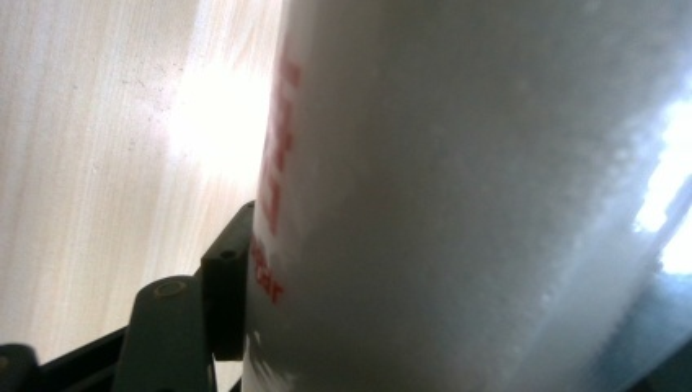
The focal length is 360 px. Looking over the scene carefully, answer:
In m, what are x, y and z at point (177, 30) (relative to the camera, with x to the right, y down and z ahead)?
(-0.093, -0.092, 0.196)

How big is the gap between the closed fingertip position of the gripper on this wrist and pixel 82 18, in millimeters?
141

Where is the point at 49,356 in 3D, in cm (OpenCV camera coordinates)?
(-14.2, 7.7, 17.0)

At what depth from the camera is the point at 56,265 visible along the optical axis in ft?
0.52

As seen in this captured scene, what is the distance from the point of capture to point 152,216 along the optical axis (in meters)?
0.22

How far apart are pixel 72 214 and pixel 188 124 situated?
0.09 metres

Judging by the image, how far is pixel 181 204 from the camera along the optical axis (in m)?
0.25

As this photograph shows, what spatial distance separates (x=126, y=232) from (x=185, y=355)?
0.563 ft

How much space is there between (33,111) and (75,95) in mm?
19

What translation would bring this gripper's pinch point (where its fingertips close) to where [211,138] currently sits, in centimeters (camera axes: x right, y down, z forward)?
(-10.8, -4.9, 15.0)

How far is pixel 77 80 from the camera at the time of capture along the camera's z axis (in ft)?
0.48

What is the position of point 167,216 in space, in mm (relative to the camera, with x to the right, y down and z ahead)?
(-118, 14, 235)

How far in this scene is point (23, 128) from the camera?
5.13 inches

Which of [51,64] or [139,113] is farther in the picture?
[139,113]

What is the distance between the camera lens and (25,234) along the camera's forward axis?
14.1cm

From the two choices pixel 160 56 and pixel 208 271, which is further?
pixel 160 56

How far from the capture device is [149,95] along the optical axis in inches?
7.42

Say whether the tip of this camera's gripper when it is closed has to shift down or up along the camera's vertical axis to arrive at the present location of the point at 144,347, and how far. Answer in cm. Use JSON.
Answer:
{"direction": "down", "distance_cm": 1.9}

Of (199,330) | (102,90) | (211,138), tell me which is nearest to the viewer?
(199,330)

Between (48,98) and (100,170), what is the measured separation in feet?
0.14

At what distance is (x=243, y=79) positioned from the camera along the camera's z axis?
288mm

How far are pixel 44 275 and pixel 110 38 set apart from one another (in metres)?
0.11

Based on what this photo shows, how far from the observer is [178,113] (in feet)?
0.71

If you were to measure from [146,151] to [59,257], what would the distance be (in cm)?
6.7

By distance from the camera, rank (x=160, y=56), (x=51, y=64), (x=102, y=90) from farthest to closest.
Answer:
(x=160, y=56) > (x=102, y=90) > (x=51, y=64)

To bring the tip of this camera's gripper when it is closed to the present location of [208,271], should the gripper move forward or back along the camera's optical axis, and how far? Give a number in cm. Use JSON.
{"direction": "back", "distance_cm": 3.6}
